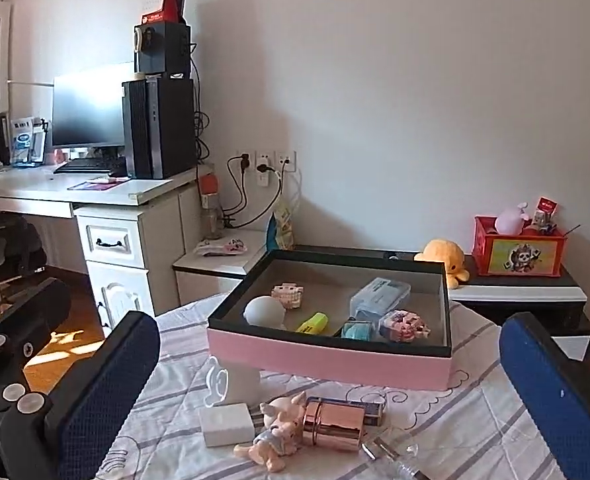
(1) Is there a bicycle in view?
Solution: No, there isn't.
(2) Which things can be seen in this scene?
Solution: There is an open box holding small items, a white mug, a small doll-like figure, a shiny copper-coloured object, a computer monitor, a desk and some plush toys.
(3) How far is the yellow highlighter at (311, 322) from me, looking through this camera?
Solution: Roughly 0.54 metres.
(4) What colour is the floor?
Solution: The floor is orange-brown.
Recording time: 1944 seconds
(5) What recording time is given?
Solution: The recording time given is 1944 seconds.
